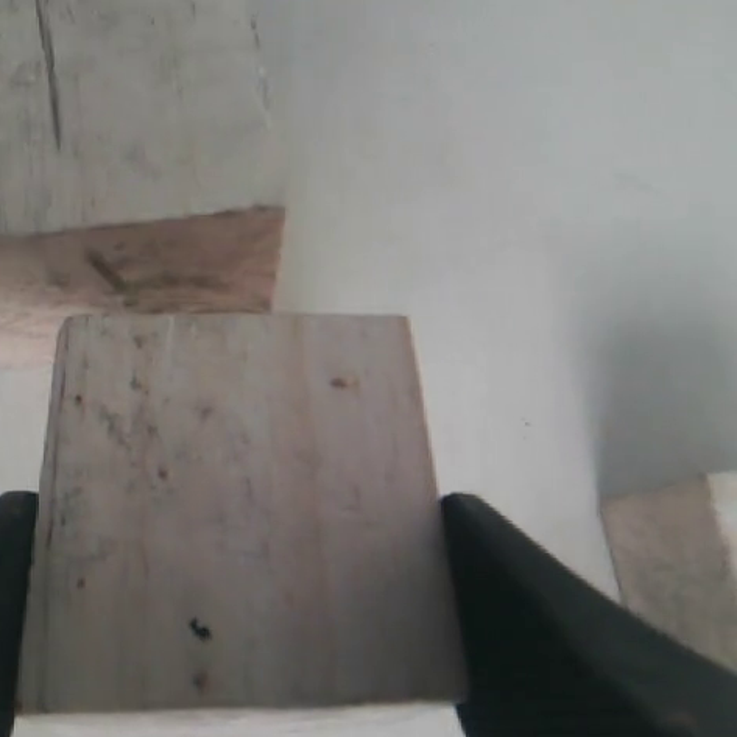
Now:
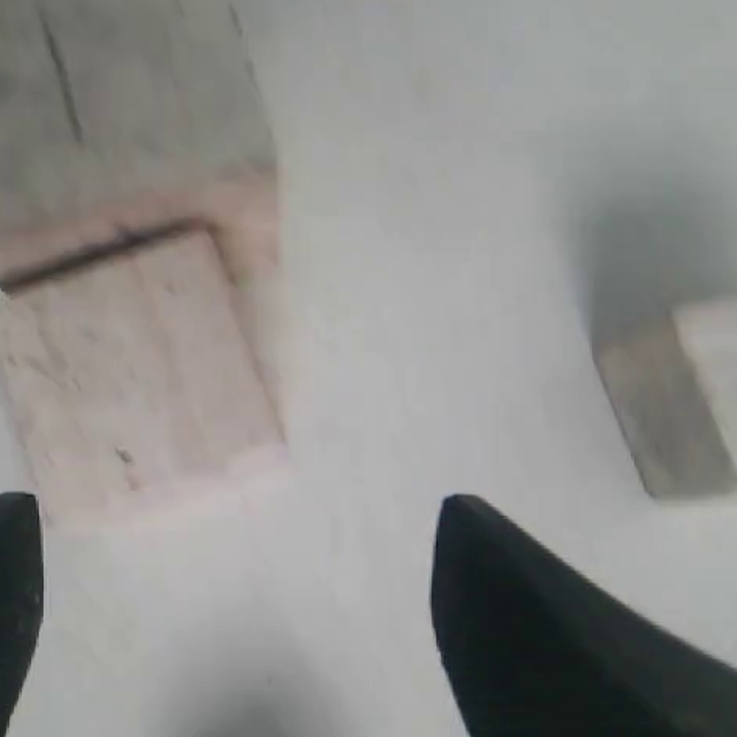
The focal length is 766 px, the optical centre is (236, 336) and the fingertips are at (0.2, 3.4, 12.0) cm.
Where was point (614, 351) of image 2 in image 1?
[627, 509]
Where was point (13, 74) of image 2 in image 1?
out of view
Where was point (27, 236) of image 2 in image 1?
out of view
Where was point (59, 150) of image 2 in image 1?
[35, 154]
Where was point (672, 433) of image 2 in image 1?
[687, 620]
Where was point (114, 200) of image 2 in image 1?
[92, 225]
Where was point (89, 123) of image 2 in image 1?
[73, 128]
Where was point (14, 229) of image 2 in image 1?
out of view
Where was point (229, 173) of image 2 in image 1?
[231, 217]
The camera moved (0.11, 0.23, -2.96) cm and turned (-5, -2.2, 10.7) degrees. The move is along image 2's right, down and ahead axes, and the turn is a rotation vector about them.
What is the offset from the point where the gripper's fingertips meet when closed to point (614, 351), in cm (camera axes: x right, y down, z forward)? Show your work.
Same point in image 1: (627, 509)
Lens distortion: small
With the camera's turn undone = (627, 509) rotated by (5, 2.2, -10.7) degrees = (679, 365)
Parallax in x = 679 - 614 = 65 px
Pixels from centre = 679 - 236 = 443 px
Depth = (focal length * move right - pixels from centre * move ahead) / parallax = (766 * 0.11 - 443 * (-2.96)) / 65 = (84.26 - (-1311.28)) / 65 = 1395.54 / 65 = 21.5 cm
Right of the camera = (x - centre x) * depth / focal length = (614 - 236) * 21.5 / 766 = 10.6 cm
Down from the camera = (y - centre y) * depth / focal length = (351 - 336) * 21.5 / 766 = 0.4 cm
Offset = (right, down, depth) - fingertips = (10.6, 0.4, 21.5) - (0.2, 3.4, 12.0) = (10.4, -3.0, 9.5) cm
Between the fingers? no
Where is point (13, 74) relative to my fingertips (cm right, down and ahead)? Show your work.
Same point in image 1: out of view, so can't triangulate
Estimated depth ~ 19.0 cm
Right of the camera = (x - centre x) * depth / focal length = (13 - 236) * 19.0 / 766 = -5.5 cm
Down from the camera = (y - centre y) * depth / focal length = (74 - 336) * 19.0 / 766 = -6.5 cm
Offset = (right, down, depth) - fingertips = (-5.5, -6.5, 19.0) - (0.2, 3.4, 12.0) = (-5.7, -9.9, 7.0) cm
Between the fingers? no
